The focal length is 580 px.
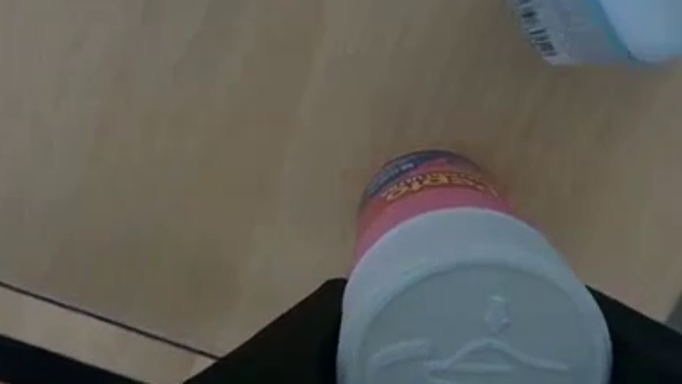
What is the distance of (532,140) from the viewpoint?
148 millimetres

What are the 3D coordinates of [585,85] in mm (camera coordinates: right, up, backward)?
(63, 27, -144)

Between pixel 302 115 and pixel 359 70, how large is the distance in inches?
0.73

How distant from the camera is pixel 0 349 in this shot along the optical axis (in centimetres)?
13.0

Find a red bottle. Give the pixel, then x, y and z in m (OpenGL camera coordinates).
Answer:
(463, 322), at (0.017, -0.018, -0.078)

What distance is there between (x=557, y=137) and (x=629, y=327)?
77mm

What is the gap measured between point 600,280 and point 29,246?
154 mm

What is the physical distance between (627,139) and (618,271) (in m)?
0.04

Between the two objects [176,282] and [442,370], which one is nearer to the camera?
[442,370]

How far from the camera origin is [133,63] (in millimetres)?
151

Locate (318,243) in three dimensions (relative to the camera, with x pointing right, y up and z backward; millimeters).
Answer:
(-6, -14, -157)

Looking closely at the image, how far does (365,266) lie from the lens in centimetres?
8.9

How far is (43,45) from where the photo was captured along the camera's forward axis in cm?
15.1

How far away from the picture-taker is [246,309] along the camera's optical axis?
0.16 m

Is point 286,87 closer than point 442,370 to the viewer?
No

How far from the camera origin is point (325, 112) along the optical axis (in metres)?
0.15

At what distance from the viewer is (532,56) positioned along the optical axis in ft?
0.47
